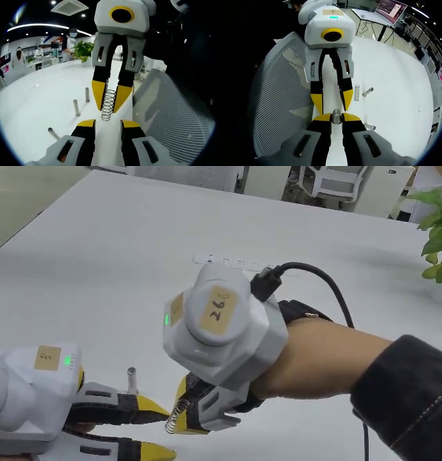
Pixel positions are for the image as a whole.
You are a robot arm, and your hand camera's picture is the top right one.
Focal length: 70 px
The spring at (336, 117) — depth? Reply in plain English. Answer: 0.110m or so.
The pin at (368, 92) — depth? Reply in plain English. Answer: 0.196m or so.
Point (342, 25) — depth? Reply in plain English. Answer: 0.062m or so.
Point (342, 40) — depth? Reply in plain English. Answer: 0.093m or so.
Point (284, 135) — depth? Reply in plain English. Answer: 0.123m or so.
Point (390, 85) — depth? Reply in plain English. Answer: 0.247m or so.
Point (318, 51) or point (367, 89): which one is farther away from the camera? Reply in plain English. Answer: It's point (367, 89).
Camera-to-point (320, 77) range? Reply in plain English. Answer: The depth is 0.131m.
